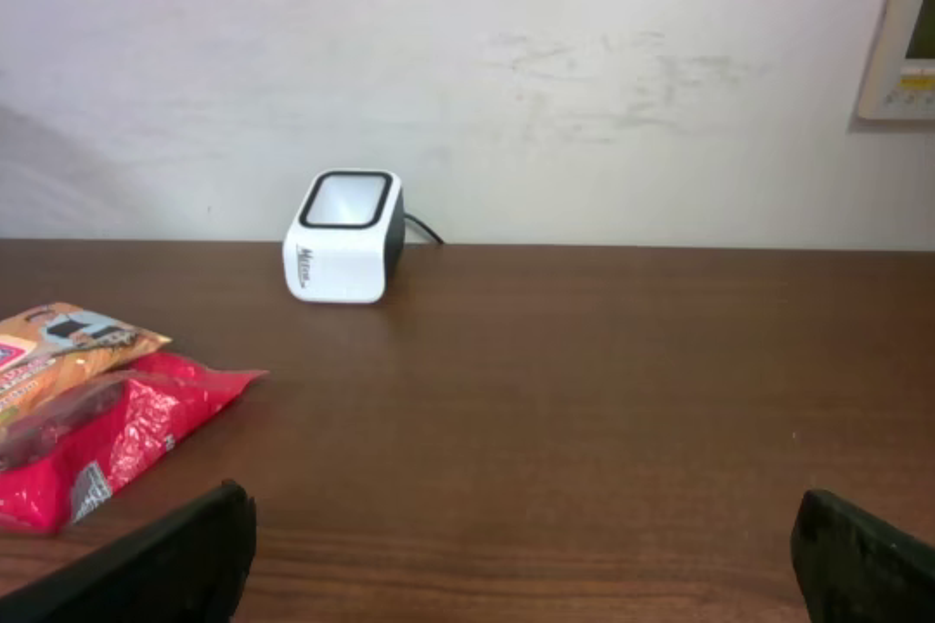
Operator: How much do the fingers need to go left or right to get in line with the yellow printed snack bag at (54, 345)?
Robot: Left by 31.2 cm.
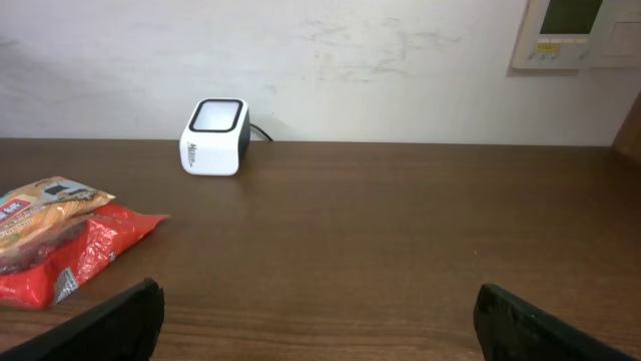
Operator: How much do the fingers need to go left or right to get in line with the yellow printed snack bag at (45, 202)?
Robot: Left by 31.0 cm.
